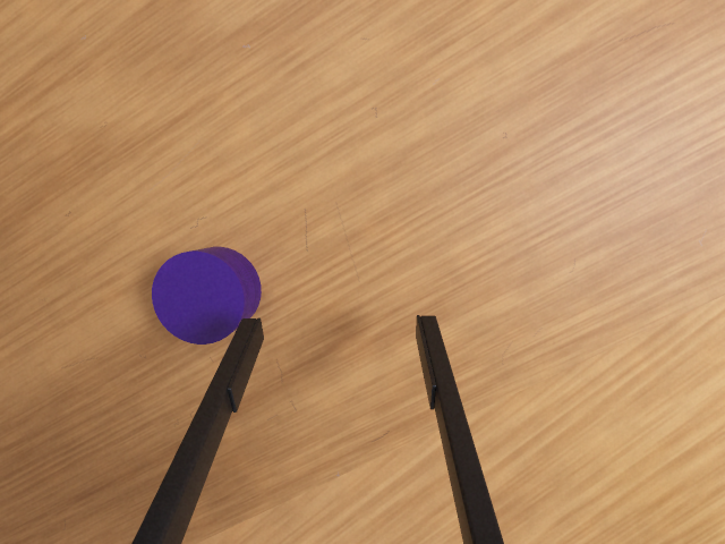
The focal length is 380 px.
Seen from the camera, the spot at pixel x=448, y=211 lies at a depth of 164 millimetres.
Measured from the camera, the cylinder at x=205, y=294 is 155 millimetres away.
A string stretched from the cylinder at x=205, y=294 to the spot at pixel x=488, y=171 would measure 129 millimetres.
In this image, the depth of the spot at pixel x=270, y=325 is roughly 177 millimetres.
